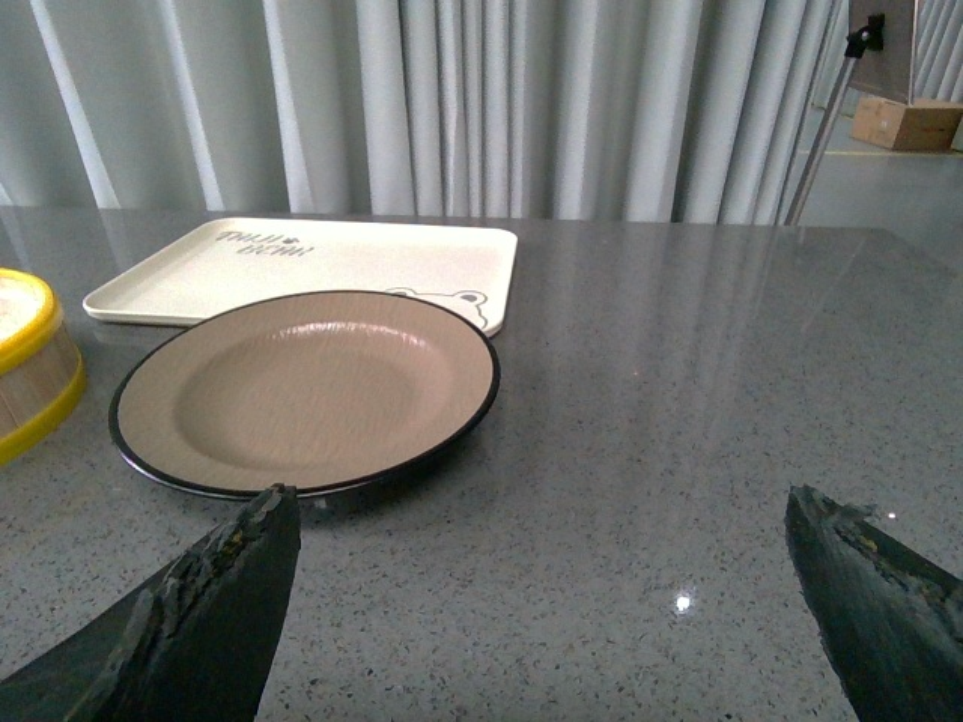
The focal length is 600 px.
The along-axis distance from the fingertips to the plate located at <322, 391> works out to 10.3 in.
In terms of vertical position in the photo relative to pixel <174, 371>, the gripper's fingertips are further down.
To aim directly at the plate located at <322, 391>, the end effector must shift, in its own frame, down.
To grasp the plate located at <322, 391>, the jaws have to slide left.
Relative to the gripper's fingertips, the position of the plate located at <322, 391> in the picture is higher.
